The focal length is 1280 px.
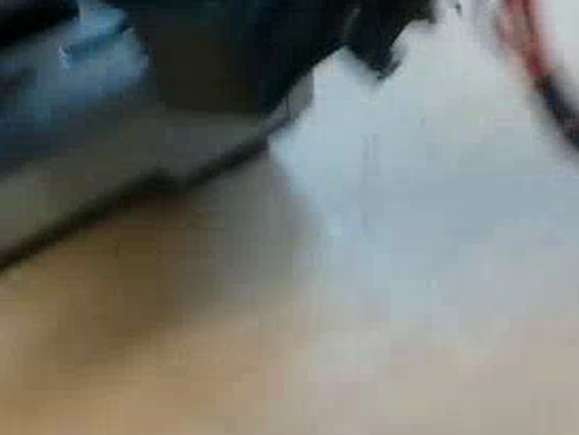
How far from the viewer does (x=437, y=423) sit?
1.380 ft

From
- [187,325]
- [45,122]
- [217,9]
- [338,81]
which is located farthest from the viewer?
[338,81]

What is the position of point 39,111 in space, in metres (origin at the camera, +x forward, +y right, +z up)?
(0.401, -0.076, 0.032)

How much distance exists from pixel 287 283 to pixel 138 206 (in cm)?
6.0

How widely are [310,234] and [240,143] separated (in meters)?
0.042

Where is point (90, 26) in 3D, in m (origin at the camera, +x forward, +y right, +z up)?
(0.433, -0.065, 0.062)

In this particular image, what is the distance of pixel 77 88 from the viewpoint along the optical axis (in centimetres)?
41.1

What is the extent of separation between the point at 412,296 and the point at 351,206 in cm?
4.6

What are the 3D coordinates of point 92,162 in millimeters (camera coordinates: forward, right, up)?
(414, -63, 17)

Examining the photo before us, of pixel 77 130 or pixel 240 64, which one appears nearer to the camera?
pixel 240 64

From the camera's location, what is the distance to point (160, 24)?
0.644 ft

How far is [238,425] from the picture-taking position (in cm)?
40.3

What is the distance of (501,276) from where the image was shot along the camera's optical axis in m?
0.476

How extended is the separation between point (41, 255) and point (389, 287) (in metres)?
0.122

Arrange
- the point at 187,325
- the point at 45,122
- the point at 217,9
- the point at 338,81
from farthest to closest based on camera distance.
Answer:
the point at 338,81
the point at 187,325
the point at 45,122
the point at 217,9

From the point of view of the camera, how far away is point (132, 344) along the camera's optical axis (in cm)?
41.6

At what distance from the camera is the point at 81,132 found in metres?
0.406

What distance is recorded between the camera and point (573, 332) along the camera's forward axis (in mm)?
463

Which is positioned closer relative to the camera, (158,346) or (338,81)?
(158,346)

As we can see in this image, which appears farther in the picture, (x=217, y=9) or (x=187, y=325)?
(x=187, y=325)

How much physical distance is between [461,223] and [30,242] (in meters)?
0.162

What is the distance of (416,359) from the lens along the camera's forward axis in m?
0.438

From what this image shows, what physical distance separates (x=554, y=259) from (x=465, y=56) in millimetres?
118
